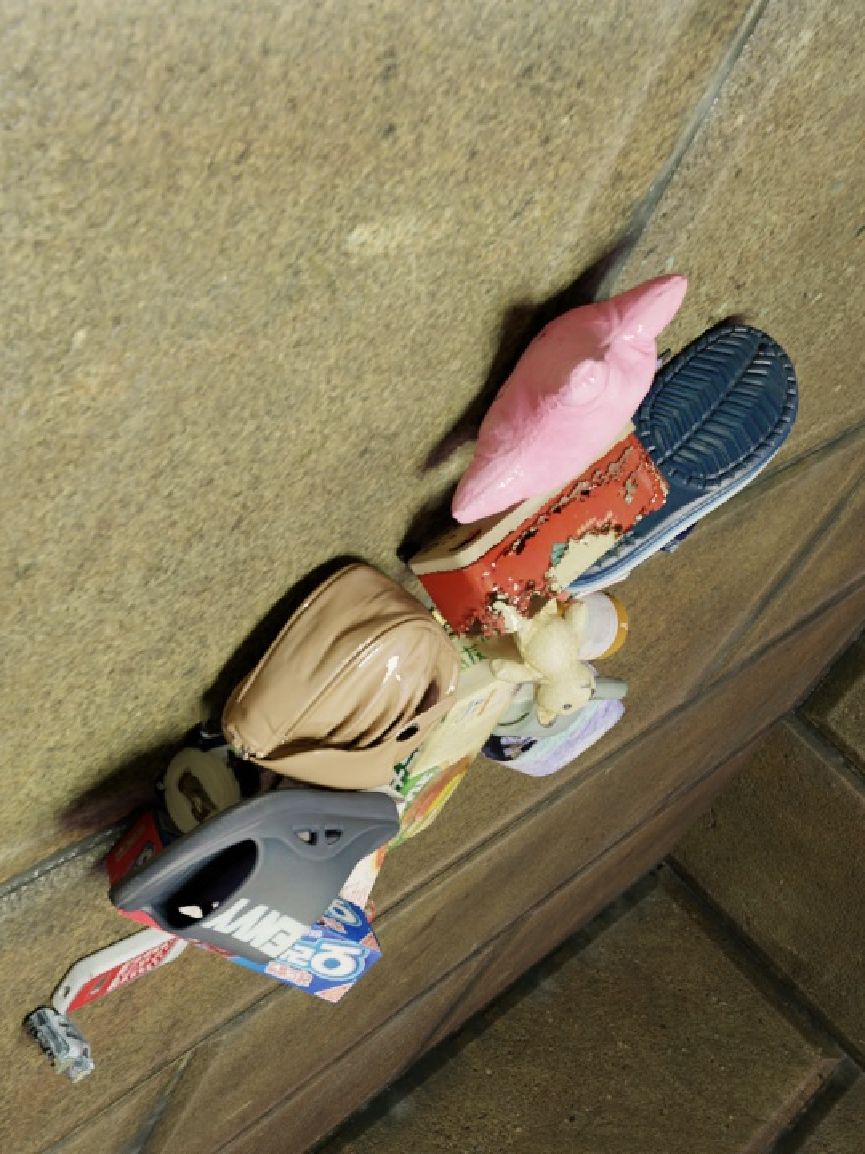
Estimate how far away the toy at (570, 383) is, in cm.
89.4
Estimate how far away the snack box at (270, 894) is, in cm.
104.1
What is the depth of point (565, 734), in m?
1.45
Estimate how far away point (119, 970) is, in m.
1.17
